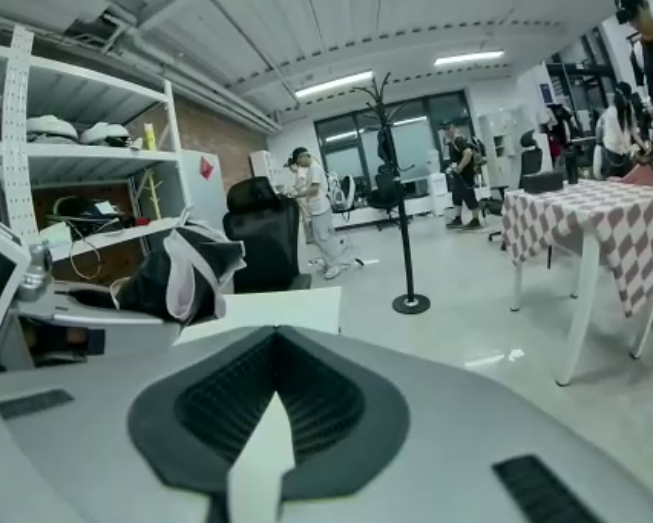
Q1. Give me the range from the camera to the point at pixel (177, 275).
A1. 0.5 ft.

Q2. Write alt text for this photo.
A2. A wide-angle view from a gripper shows a bright workshop-like room with shelving, furniture and several people in the background.

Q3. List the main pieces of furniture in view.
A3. Metal shelving, office chairs, coat stand, cloth-covered table

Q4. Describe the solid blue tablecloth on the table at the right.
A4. The tablecloth isn't solid blue; it has a checked pattern of pale and dusky pinkish patches.

